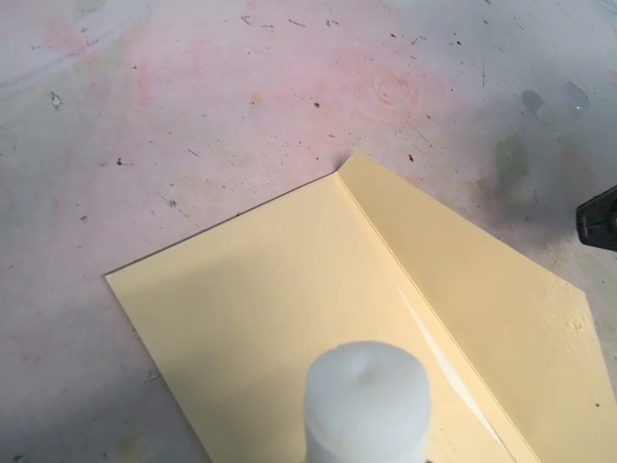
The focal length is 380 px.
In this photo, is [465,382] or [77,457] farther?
[465,382]

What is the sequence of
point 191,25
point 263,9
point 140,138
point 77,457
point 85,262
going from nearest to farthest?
point 77,457
point 85,262
point 140,138
point 191,25
point 263,9

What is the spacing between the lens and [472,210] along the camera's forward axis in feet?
0.701

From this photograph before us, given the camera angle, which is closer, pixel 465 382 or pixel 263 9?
pixel 465 382

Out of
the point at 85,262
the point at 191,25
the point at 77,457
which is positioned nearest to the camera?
the point at 77,457

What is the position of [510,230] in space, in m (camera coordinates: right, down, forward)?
(0.122, 0.000, 0.215)

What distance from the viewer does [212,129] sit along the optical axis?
193 millimetres

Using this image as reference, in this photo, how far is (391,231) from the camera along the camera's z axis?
18.7cm

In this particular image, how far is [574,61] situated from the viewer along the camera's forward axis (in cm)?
33.1

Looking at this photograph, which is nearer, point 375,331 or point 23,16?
point 375,331

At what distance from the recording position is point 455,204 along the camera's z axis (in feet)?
0.697

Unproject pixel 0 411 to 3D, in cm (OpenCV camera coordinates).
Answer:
(-9.2, 5.1, 12.7)

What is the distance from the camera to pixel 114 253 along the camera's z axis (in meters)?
0.156

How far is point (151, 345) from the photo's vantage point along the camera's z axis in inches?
5.61

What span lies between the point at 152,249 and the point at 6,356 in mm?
53

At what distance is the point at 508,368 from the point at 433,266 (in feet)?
0.178

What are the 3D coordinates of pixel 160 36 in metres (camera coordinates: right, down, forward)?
(-0.072, -0.090, 0.211)

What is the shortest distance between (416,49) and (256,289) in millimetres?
203

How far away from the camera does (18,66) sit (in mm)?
184

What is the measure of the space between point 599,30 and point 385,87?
31.3 cm

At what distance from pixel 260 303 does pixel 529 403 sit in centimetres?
12.6

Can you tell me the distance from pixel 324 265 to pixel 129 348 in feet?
0.263

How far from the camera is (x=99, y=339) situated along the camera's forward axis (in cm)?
14.2
